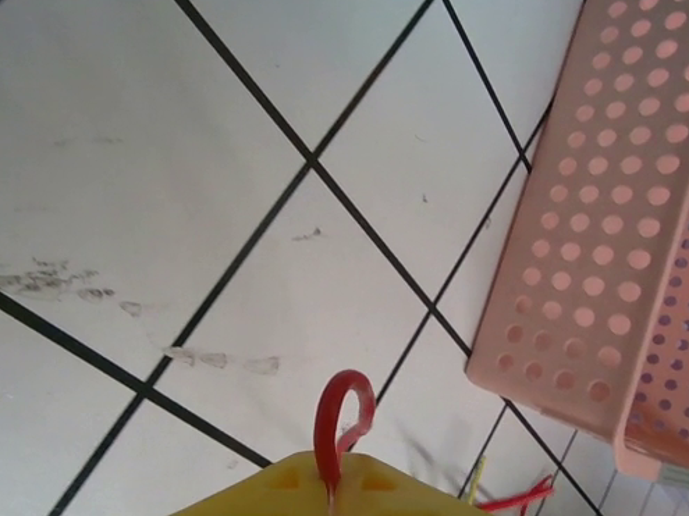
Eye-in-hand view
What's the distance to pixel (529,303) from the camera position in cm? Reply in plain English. Maybe 27.2cm.
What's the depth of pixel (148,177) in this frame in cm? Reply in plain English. The camera is 16.6cm from pixel (148,177).
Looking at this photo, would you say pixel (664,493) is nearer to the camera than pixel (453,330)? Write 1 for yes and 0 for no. 0
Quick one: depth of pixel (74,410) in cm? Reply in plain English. It's 15.9cm away.
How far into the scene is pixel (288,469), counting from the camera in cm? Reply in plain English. Approximately 8.3cm.
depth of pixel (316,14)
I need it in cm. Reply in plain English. 20.0cm or so.
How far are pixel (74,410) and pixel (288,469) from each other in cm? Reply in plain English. Around 10.5cm, point to point.
